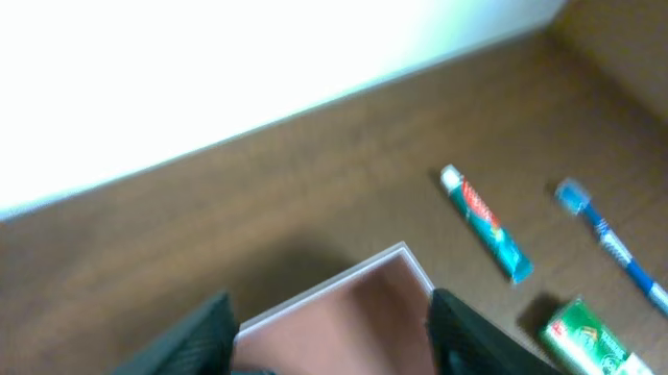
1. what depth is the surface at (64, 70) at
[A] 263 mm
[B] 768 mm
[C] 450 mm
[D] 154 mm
A
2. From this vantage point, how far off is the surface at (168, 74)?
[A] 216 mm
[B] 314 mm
B
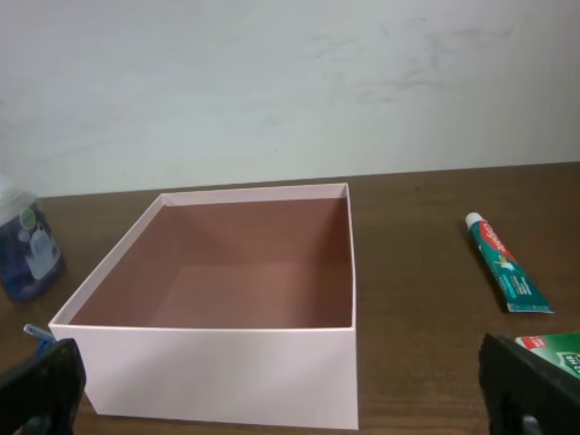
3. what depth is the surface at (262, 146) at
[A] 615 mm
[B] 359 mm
A
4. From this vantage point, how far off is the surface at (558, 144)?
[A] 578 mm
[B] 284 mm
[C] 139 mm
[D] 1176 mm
A
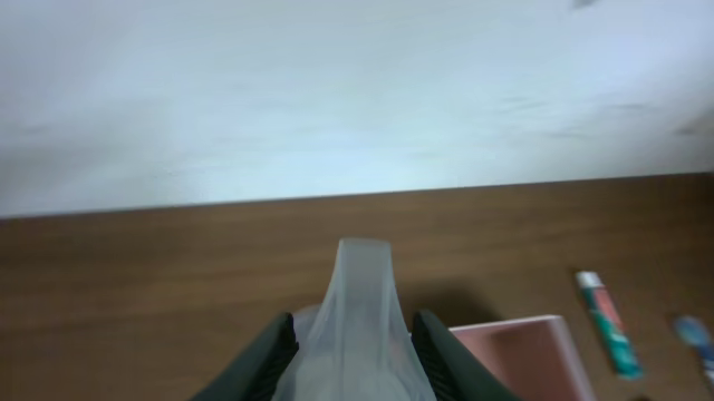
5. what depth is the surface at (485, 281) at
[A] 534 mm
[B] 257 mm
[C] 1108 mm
A
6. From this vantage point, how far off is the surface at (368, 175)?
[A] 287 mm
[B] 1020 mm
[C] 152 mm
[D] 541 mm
D
